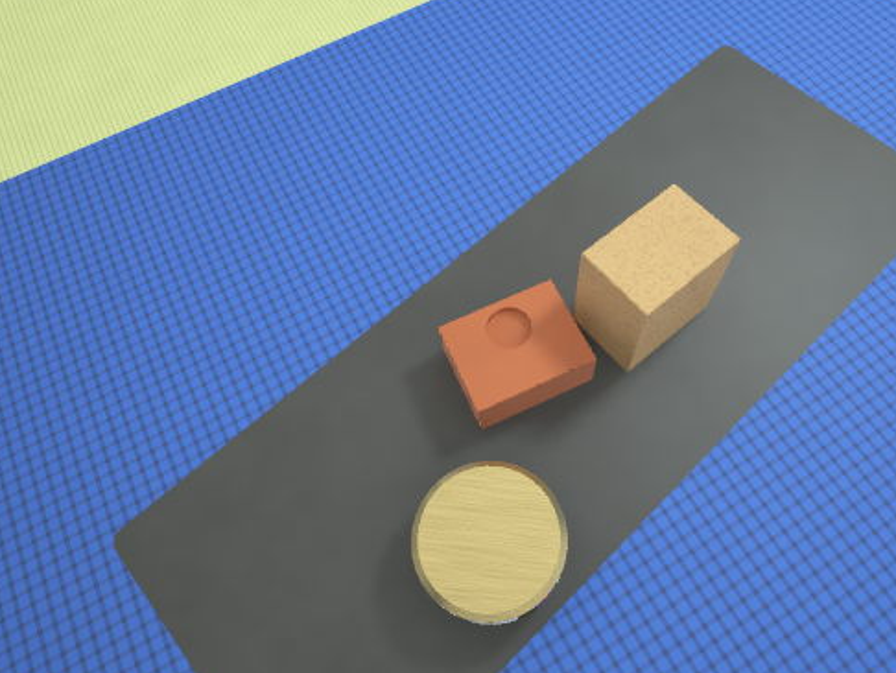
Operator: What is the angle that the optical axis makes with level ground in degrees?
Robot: ~64 degrees
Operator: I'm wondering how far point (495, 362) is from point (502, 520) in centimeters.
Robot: ~9.4 cm
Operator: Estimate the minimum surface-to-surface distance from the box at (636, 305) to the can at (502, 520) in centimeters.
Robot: ~9.6 cm
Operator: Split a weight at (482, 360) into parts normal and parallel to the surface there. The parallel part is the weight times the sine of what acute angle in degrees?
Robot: ~0 degrees
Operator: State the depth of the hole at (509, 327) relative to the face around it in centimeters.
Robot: ~0.5 cm
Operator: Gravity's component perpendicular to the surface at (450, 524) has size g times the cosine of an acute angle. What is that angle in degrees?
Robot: ~0 degrees
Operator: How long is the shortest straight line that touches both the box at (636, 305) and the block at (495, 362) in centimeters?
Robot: ~0.9 cm
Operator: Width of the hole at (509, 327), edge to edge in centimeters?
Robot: ~2.9 cm
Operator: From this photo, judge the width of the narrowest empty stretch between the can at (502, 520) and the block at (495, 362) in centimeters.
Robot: ~2.8 cm
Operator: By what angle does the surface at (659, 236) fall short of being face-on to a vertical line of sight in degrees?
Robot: ~0 degrees
